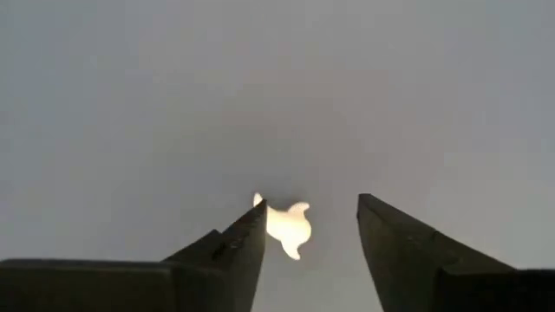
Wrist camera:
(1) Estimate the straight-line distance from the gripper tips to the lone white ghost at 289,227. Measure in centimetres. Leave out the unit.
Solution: 3.7
